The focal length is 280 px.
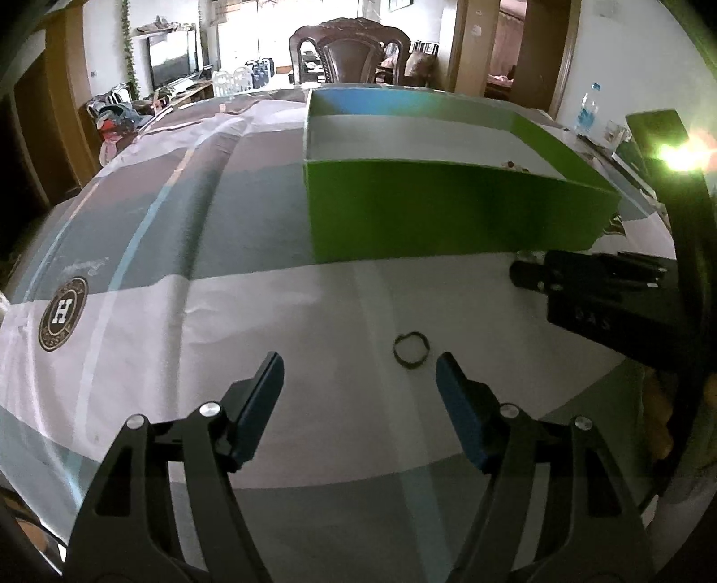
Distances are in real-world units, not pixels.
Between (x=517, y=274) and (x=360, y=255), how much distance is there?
0.362ft

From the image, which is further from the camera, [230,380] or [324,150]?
[324,150]

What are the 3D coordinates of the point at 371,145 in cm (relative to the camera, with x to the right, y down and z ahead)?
(1.5, -15.9, 29.0)

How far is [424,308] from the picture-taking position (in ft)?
0.529

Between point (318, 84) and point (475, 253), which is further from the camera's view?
point (318, 84)

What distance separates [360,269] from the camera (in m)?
0.179

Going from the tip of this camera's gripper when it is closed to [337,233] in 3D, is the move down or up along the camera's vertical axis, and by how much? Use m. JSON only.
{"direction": "up", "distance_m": 0.064}

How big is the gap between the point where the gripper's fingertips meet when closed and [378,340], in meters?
0.021

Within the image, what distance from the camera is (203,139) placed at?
335 millimetres

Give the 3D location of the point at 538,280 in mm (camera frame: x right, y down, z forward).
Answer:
(111, -2, 144)

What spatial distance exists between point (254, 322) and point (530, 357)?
167 mm

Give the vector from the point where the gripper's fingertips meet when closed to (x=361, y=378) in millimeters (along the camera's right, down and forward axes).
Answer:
(2, 13, 2)

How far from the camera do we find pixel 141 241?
0.191m

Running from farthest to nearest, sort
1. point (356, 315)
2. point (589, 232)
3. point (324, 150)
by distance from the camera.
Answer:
1. point (324, 150)
2. point (589, 232)
3. point (356, 315)

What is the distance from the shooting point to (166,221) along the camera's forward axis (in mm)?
207

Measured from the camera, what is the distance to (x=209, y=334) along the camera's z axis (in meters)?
0.142

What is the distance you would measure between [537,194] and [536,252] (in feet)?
0.215

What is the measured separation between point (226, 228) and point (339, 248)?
0.101 m

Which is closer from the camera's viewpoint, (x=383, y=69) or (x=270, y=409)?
(x=270, y=409)

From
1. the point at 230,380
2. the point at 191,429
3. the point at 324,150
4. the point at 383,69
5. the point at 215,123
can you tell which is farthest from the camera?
the point at 383,69

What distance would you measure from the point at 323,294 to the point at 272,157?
8.10 inches

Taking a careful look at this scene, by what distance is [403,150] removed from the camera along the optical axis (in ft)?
0.944

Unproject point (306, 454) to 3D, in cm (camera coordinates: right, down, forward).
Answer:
(-2.4, 7.8, 10.7)

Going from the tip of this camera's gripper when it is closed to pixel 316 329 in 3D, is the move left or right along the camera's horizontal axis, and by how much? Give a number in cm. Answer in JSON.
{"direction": "left", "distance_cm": 2.3}

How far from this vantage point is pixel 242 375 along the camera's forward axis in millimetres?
129

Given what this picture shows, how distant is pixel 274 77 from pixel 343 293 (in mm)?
5656

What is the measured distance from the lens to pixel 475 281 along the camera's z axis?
0.577ft
